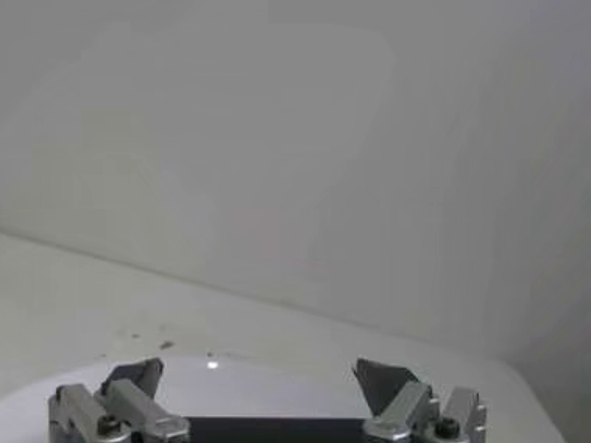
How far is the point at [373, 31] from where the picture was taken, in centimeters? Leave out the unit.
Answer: 50.3
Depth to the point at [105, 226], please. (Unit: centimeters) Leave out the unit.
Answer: 57.5
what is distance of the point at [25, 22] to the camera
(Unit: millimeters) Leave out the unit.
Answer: 542
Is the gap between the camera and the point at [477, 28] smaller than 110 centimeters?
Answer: yes
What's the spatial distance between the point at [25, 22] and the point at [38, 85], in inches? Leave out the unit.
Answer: 2.7
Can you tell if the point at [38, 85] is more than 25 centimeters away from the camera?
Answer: yes
